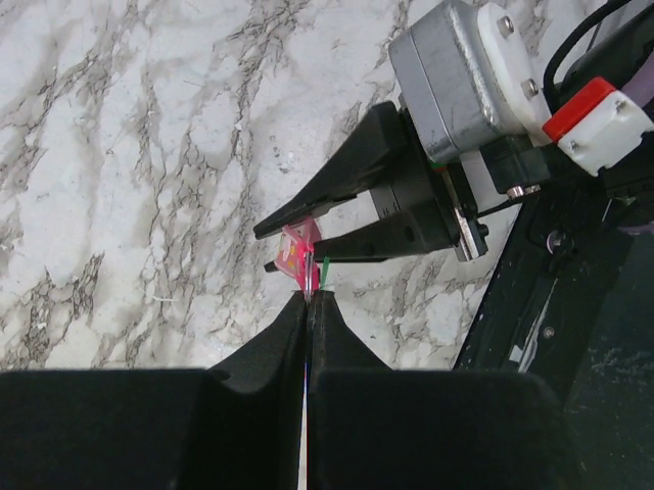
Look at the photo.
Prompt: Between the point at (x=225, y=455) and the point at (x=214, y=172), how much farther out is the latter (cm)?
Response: 37.2

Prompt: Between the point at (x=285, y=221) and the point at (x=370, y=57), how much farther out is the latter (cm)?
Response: 19.7

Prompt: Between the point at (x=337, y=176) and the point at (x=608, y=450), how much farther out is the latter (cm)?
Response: 22.4

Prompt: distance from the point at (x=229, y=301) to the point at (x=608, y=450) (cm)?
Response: 43.4

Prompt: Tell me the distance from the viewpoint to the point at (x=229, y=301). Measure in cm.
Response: 40.7

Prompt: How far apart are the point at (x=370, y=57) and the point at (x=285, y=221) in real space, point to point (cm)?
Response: 28.3

